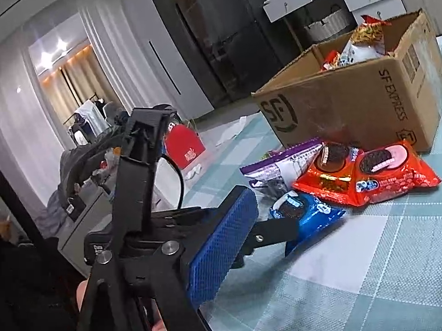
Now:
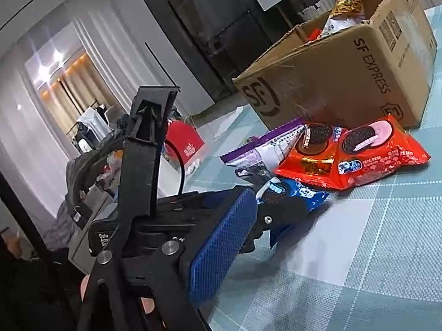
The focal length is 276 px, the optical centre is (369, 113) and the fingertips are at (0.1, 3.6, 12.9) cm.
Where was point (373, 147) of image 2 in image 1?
[390, 169]
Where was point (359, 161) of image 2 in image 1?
[376, 181]
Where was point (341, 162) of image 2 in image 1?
[358, 181]
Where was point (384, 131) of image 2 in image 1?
[400, 155]
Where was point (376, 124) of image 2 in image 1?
[392, 148]
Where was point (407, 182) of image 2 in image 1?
[418, 202]
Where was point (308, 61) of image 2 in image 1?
[331, 85]
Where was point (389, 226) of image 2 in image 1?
[402, 241]
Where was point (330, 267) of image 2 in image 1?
[346, 276]
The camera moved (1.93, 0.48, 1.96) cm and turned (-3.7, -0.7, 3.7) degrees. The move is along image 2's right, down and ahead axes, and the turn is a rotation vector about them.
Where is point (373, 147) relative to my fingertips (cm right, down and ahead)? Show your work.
Match in image 1: (390, 169)
Lens distortion: small
With the camera's turn undone = (390, 169) rotated by (3.7, 0.7, -3.7) degrees = (396, 149)
Disparity in x = 396 − 373 = 23 px
Pixels from centre = 396 − 369 = 27 px
Depth = (focal length × move right − pixels from centre × move ahead) / disparity = (276 × 1.93 − 27 × 1.96) / 23 = (532.68 − 52.92) / 23 = 479.76 / 23 = 20.9 cm
Right of the camera = (x − centre x) × depth / focal length = (373 − 369) × 20.9 / 276 = 0.3 cm
Down from the camera = (y − centre y) × depth / focal length = (147 − 113) × 20.9 / 276 = 2.6 cm
Offset = (right, down, depth) − fingertips = (0.3, 2.6, 20.9) − (0.1, 3.6, 12.9) = (0.2, -1.0, 8.0) cm
Would closing now pinch that exact spot? no
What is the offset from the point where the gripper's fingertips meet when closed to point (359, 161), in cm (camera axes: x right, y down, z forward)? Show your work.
Match in image 1: (376, 181)
Lens distortion: small
With the camera's turn undone = (376, 181) rotated by (3.7, 0.7, -3.7) degrees = (383, 162)
Disparity in x = 383 − 359 = 24 px
Pixels from centre = 383 − 369 = 14 px
Depth = (focal length × move right − pixels from centre × move ahead) / disparity = (276 × 1.93 − 14 × 1.96) / 24 = (532.68 − 27.44) / 24 = 505.24 / 24 = 21.1 cm
Right of the camera = (x − centre x) × depth / focal length = (359 − 369) × 21.1 / 276 = -0.8 cm
Down from the camera = (y − centre y) × depth / focal length = (161 − 113) × 21.1 / 276 = 3.7 cm
Offset = (right, down, depth) − fingertips = (-0.8, 3.7, 21.1) − (0.1, 3.6, 12.9) = (-0.9, 0.1, 8.2) cm
Would closing now pinch that exact spot? no
